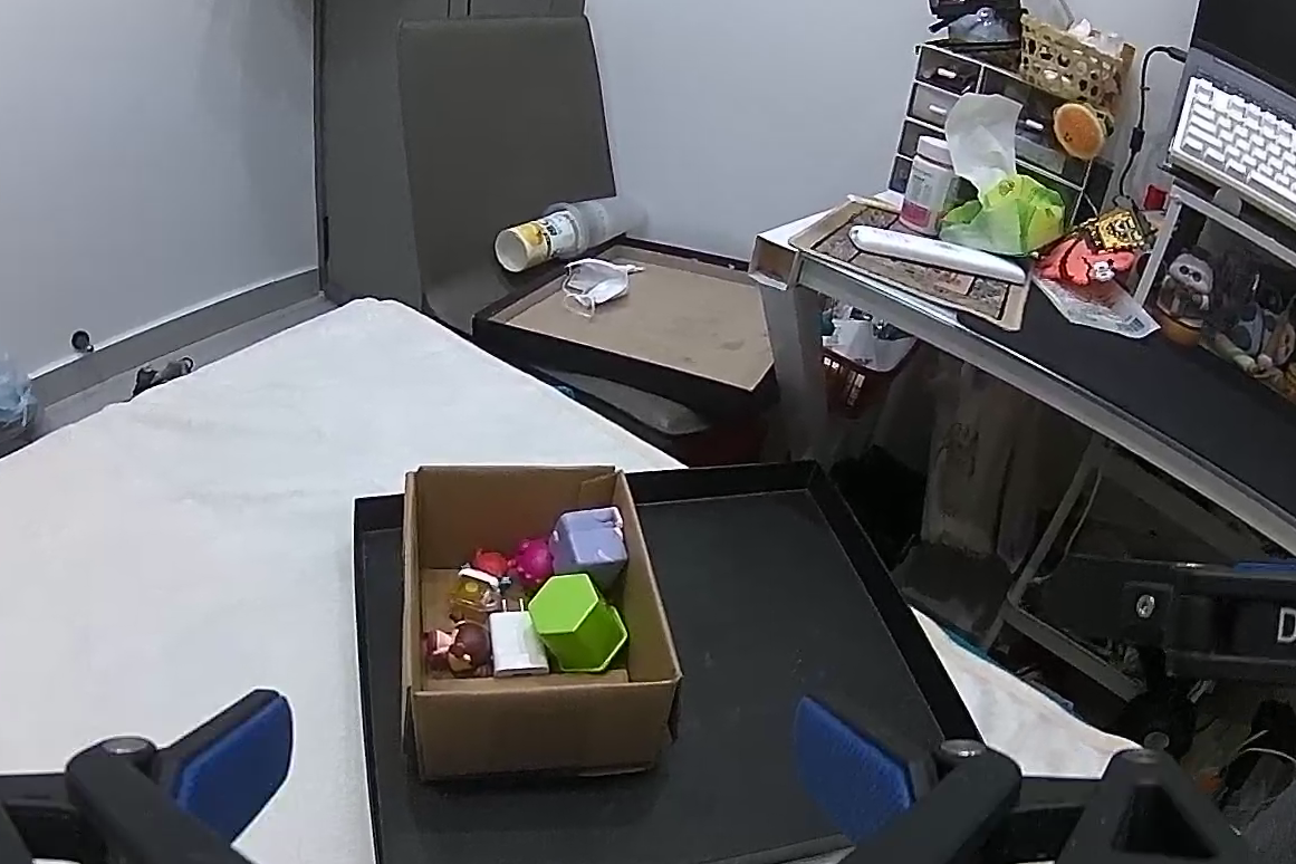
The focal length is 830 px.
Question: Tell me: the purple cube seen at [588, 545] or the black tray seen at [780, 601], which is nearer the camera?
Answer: the purple cube

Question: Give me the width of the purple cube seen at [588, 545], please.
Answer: about 5.0 centimetres

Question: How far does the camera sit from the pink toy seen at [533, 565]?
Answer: about 60.4 centimetres

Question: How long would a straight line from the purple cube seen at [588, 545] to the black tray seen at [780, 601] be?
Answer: about 18.8 centimetres

